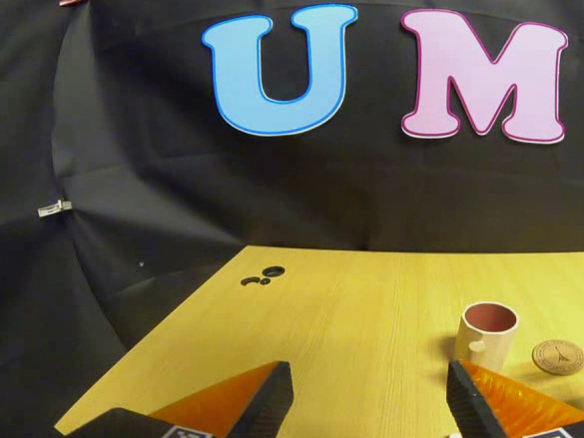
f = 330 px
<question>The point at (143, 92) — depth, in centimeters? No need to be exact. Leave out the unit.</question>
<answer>67</answer>
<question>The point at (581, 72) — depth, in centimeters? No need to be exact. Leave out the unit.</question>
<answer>37</answer>
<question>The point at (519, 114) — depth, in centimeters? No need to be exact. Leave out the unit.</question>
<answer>46</answer>
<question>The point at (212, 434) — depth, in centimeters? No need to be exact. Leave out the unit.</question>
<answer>8</answer>
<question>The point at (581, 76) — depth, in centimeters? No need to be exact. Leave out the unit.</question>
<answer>37</answer>
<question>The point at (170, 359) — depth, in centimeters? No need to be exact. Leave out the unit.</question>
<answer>45</answer>
